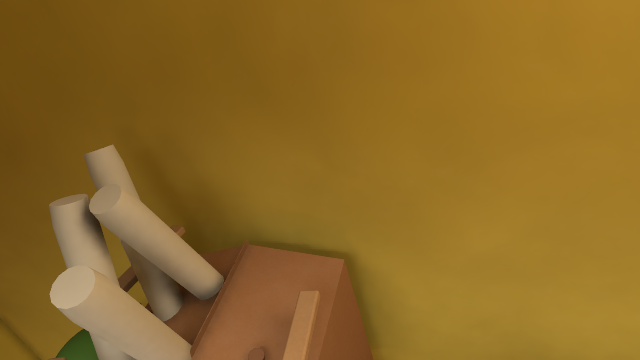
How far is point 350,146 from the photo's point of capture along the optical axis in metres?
0.97

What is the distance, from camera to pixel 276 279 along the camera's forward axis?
1.01 meters

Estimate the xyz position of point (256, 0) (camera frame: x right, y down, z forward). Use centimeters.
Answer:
(-11.5, -32.4, 82.6)

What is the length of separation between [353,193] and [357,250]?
183 millimetres

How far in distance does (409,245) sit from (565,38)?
0.56 metres

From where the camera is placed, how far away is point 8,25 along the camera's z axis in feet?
3.24

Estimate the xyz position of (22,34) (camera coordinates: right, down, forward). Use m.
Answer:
(-0.646, -0.316, 0.992)

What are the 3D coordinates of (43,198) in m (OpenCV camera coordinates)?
(-0.802, 0.054, 1.325)

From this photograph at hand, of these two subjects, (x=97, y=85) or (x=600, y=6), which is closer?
(x=600, y=6)

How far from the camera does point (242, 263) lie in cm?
104.7

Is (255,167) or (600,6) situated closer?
(600,6)

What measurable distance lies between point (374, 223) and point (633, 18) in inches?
24.68

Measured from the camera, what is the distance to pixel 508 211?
3.194ft

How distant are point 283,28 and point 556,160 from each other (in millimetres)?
576

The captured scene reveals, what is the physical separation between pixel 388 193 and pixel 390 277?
0.28m

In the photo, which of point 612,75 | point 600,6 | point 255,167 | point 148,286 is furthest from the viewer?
point 255,167

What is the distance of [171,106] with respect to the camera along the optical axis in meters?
1.01

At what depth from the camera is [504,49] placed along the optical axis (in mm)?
777

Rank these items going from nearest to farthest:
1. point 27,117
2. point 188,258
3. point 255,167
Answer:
point 188,258
point 255,167
point 27,117

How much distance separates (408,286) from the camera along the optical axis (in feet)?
3.90

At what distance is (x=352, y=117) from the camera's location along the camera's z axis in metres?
0.93

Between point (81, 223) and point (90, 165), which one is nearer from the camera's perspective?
point (81, 223)

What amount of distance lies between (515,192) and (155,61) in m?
0.80
